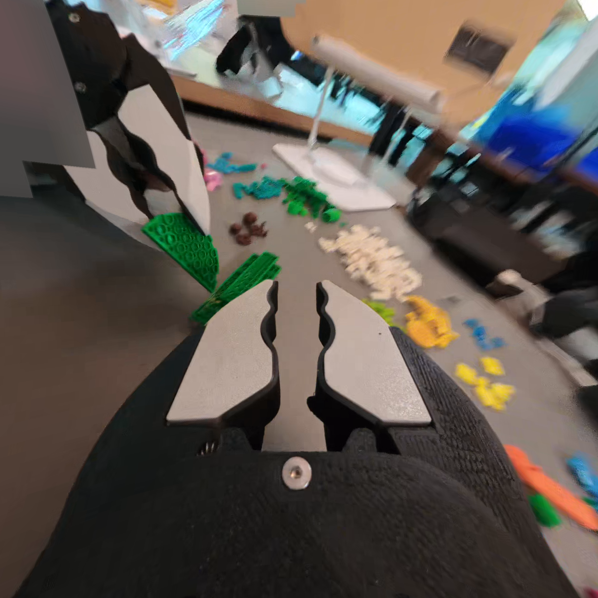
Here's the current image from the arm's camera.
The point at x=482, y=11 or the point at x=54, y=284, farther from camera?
That would be the point at x=482, y=11.

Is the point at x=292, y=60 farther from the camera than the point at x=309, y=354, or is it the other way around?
My answer is the point at x=292, y=60.

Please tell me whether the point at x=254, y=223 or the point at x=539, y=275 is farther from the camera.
Probably the point at x=539, y=275.

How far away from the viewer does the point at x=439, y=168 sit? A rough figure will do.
Looks like 264 cm.

